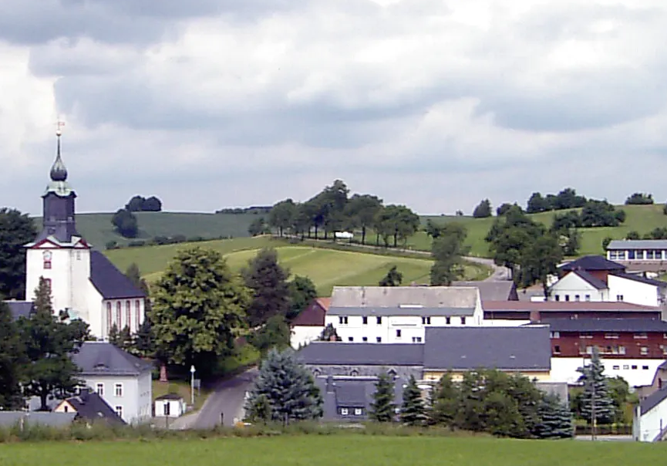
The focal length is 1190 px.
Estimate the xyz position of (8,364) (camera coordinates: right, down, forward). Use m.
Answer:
(-18.03, 7.36, 64.53)

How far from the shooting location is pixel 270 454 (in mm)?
33539

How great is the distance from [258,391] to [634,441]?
27.9 metres

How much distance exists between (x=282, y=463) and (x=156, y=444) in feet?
23.2

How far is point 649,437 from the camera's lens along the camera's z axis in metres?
75.8

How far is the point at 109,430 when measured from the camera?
3844cm

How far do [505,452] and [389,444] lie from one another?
158 inches

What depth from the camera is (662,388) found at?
7970 cm

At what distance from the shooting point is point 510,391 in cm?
6722

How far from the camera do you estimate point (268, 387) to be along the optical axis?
70.4 metres

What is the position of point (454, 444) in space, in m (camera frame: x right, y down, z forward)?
(3.98, 7.12, 41.14)

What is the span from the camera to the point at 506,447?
4109 centimetres

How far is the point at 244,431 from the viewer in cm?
4185

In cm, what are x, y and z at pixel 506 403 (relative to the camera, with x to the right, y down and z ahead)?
(905, 902, 6530)

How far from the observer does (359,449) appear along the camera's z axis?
119ft

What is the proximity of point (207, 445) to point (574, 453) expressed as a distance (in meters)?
11.4

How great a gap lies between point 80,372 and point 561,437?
3078 cm
